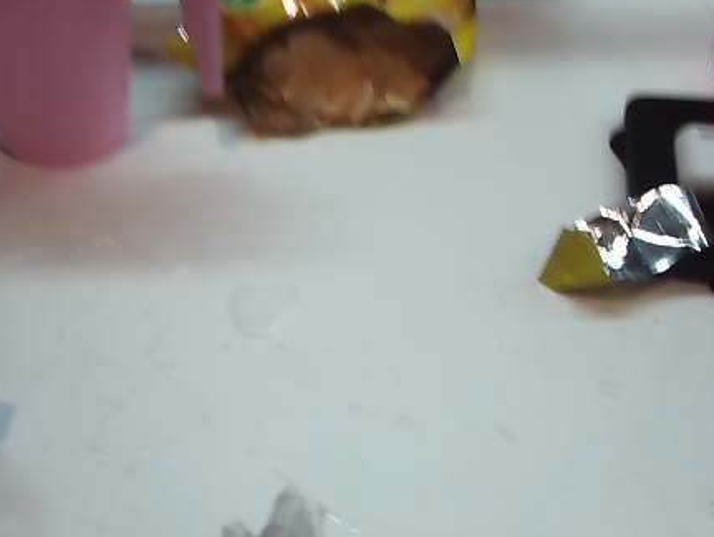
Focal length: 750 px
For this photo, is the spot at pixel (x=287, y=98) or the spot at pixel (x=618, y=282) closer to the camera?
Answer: spot at pixel (x=618, y=282)
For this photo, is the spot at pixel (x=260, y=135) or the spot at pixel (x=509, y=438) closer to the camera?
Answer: spot at pixel (x=509, y=438)
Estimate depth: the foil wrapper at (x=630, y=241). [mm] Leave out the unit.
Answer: 411
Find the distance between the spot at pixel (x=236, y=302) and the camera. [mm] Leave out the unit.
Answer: 416
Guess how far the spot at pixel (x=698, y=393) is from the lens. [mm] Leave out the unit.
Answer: 372
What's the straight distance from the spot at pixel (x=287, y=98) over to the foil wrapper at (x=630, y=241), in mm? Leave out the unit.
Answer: 258
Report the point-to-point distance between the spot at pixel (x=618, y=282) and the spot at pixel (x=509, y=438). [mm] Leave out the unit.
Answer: 126
